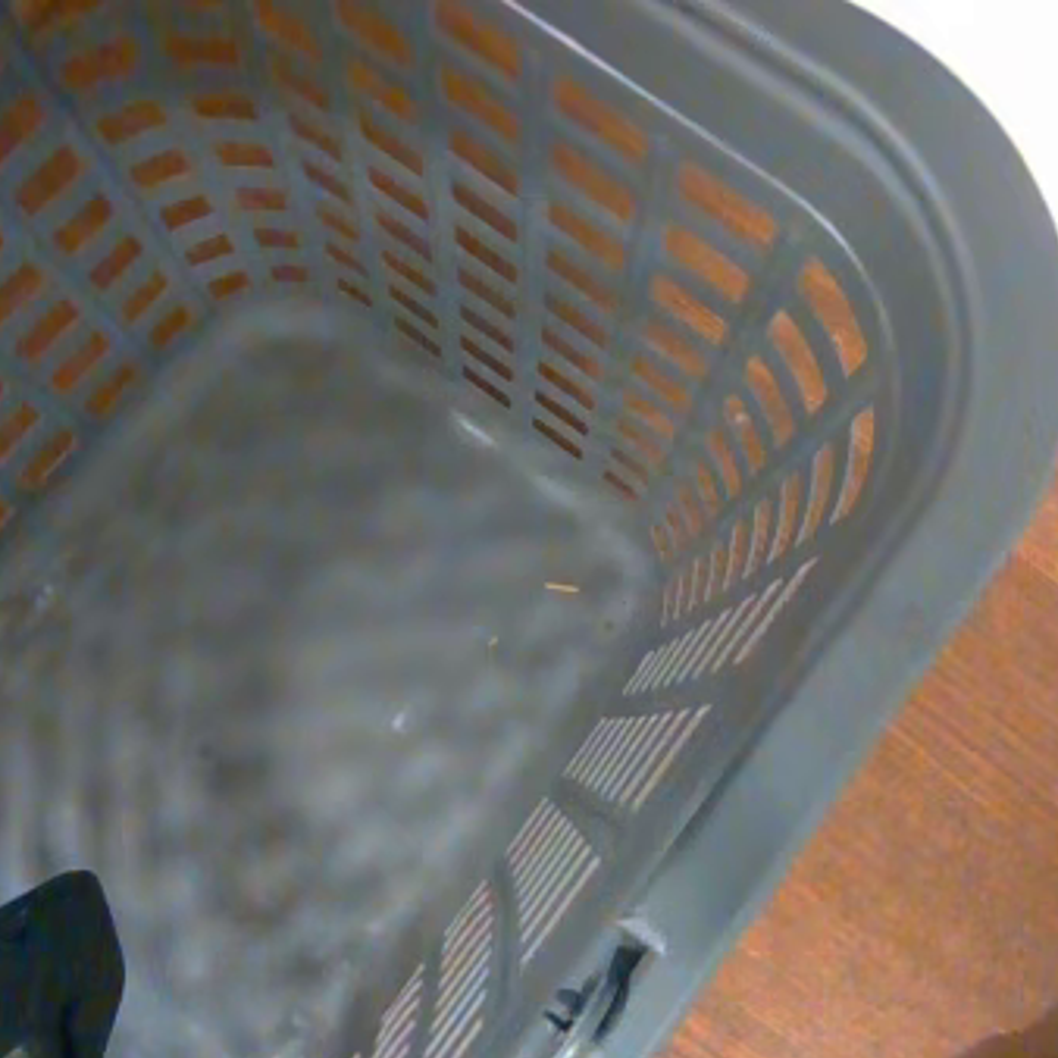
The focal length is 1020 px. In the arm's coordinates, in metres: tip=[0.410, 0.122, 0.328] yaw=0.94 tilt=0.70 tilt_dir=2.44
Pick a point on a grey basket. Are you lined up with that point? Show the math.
Grey basket: pixel (349, 408)
Going straight down, the gripper lands at: (598, 890)
Error right in the picture: about -0.098 m
Error up in the picture: about 0.175 m
Picture right, in the arm's axes = (cos(yaw), sin(yaw)) = (cos(0.94), sin(0.94)) = (0.590, 0.808)
Picture up, in the arm's axes = (-sin(yaw), cos(yaw)) = (-0.808, 0.590)
Move = error right * picture right + error up * picture up = -0.098 * (0.590, 0.808) + 0.175 * (-0.808, 0.590) = (-0.199, 0.024) m
New position = tip + move = (0.410, 0.122) + (-0.199, 0.024) = (0.211, 0.146) m
Distance to move = sqrt((-0.199)^2 + 0.024^2) = 0.200 m
Lined up (within 0.02 m)? 0.200 >= 0.02, so no
